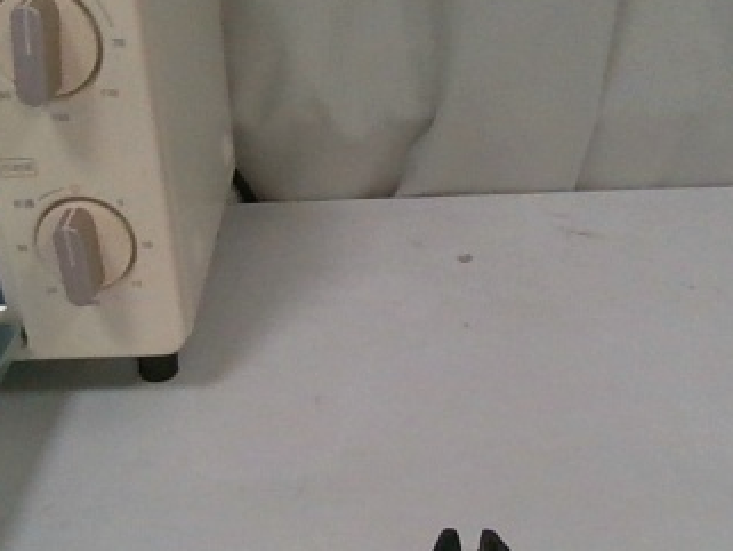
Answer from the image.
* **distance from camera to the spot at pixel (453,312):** 447 millimetres
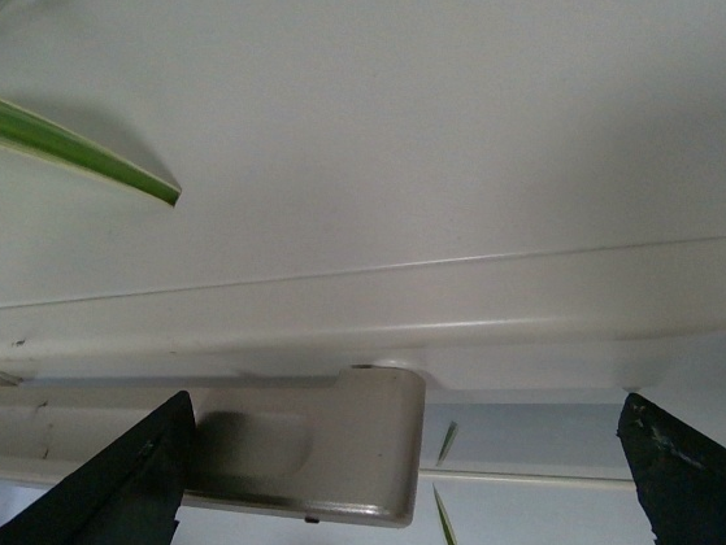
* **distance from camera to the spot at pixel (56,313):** 120 millimetres
